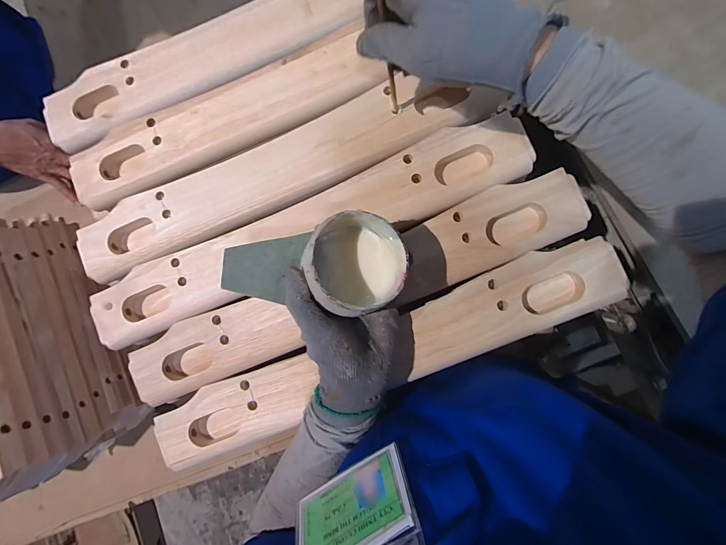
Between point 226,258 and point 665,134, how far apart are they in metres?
0.309

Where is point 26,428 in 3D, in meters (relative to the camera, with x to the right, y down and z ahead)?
(-0.335, 0.155, 0.340)

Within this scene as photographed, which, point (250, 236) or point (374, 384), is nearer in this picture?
point (374, 384)

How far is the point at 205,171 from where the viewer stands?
14.69 inches

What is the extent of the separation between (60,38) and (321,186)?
2.209 feet

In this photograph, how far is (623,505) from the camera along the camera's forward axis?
7.17 inches

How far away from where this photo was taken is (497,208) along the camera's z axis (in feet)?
1.099

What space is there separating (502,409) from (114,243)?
1.426 ft

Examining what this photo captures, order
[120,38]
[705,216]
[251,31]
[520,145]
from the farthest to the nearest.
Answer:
[120,38], [251,31], [520,145], [705,216]

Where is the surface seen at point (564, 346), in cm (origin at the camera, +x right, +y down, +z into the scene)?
(30.9, 11.4, 52.2)

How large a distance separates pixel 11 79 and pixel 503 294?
86.6cm

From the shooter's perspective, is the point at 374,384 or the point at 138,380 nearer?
the point at 374,384

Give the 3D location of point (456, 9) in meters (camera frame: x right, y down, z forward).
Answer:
(0.057, -0.159, 0.206)

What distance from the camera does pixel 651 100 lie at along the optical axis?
0.199 metres

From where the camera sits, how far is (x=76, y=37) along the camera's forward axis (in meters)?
0.625

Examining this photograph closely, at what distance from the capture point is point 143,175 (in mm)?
382

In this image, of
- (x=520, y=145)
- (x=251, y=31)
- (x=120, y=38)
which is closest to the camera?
(x=520, y=145)

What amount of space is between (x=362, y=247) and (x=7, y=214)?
2.448 feet

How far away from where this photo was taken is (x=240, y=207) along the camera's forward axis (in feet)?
1.197

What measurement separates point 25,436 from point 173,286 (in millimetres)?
197

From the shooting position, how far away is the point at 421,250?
1.115 feet

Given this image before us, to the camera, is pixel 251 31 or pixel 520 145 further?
pixel 251 31

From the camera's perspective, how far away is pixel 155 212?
37.2 centimetres
